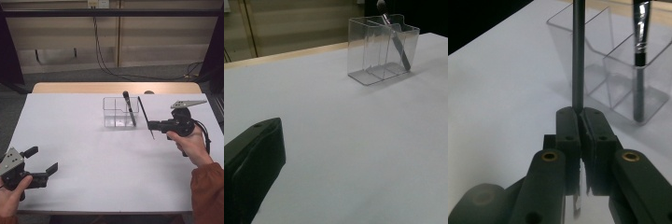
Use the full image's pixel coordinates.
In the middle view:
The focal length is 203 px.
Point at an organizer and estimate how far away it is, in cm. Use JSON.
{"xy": [370, 51], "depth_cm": 32.2}
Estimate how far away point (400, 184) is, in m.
0.195
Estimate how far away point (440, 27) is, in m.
1.089
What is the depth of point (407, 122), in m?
0.276
